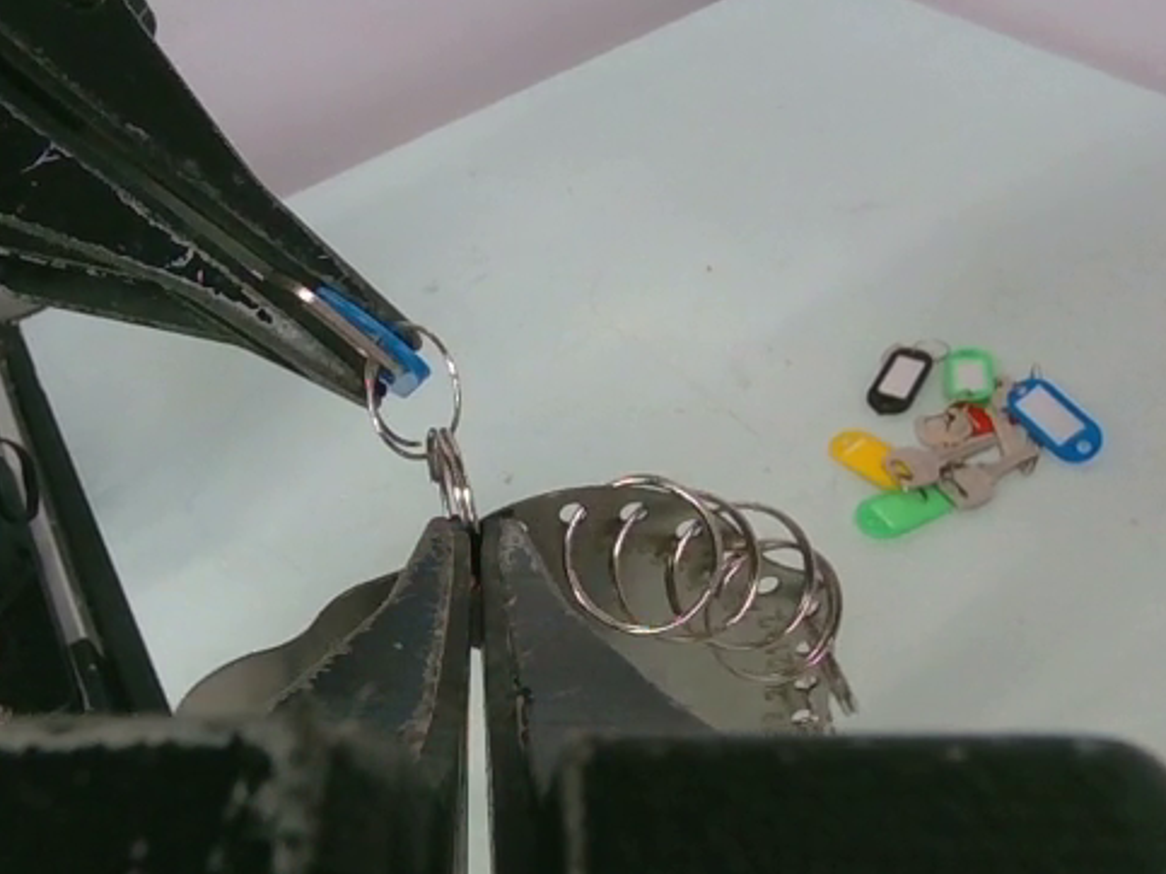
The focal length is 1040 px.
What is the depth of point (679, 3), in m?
0.923
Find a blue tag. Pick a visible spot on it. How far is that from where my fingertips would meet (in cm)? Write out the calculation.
Where the fingertips would meet: pixel (480, 541), depth ≈ 14.9 cm
Blue tag: pixel (409, 370), depth ≈ 16.8 cm
Ahead = object depth − fingertip depth = 16.8 − 14.9 = 1.9 cm
Right of the fingertips ≈ -1.2 cm
Down from the fingertips ≈ -2.5 cm
Straight-line distance = √(ahead² + right² + down²) = √(1.9² + (-1.2)² + (-2.5)²) = 3.4 cm
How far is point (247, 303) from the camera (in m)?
0.162
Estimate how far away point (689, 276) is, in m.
0.621
